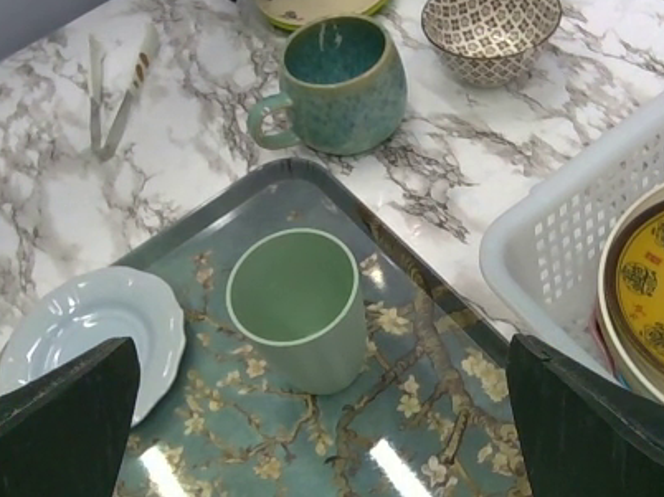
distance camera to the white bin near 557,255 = 415 mm.
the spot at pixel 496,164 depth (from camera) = 539 mm.
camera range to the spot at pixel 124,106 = 662 mm.
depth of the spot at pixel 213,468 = 430 mm.
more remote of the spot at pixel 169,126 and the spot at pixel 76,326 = The spot at pixel 169,126.
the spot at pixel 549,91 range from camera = 574 mm.
